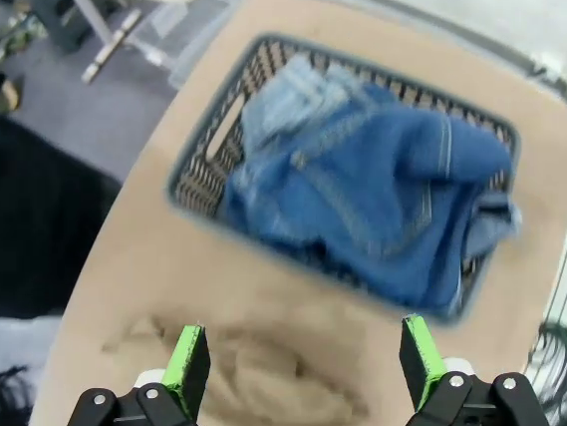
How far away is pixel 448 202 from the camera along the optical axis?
28.2 cm

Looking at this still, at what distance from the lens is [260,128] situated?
38.9 centimetres

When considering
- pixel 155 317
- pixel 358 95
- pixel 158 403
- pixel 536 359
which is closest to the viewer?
pixel 158 403

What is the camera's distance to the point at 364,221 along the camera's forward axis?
274 mm

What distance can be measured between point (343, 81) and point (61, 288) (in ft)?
1.767

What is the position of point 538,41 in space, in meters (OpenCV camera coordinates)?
(1.130, -0.759, 1.196)

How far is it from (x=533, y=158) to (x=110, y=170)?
155.1 cm

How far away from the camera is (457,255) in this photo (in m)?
0.282

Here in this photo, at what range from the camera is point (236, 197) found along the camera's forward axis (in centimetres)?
33.7

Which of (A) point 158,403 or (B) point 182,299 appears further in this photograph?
(B) point 182,299

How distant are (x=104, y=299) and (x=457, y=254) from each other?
1.409 feet

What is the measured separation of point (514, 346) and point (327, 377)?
24.3 cm

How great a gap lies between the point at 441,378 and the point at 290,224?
0.640 ft

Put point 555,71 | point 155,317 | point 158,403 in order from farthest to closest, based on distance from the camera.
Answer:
point 555,71 → point 155,317 → point 158,403

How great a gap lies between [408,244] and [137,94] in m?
1.624

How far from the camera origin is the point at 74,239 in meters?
0.525

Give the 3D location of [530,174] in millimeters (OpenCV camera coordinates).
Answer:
(343, -53, 421)

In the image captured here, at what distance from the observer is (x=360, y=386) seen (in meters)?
0.388

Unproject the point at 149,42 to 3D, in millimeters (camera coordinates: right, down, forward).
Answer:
(-647, -821, 1544)

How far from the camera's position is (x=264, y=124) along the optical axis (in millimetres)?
384

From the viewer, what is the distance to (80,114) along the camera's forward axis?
5.197 feet

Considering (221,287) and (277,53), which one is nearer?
(277,53)

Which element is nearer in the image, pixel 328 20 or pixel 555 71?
pixel 328 20
